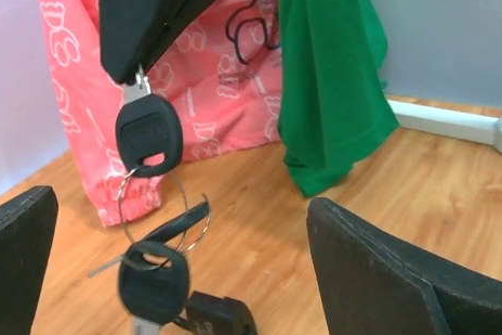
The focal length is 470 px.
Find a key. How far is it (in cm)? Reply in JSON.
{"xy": [148, 129], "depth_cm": 16.0}
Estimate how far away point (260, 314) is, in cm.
41.6
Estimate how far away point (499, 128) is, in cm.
50.9
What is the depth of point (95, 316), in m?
0.462
